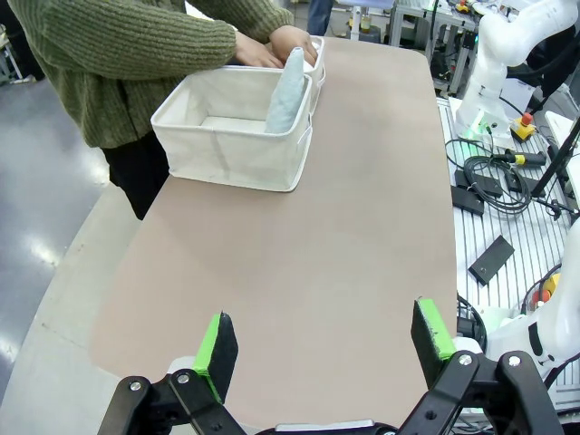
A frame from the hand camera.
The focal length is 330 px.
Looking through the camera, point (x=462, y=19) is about 187 cm away.
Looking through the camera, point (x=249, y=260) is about 55 cm away.
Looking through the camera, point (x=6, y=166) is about 211 cm away.
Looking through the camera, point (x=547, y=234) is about 73 cm away.
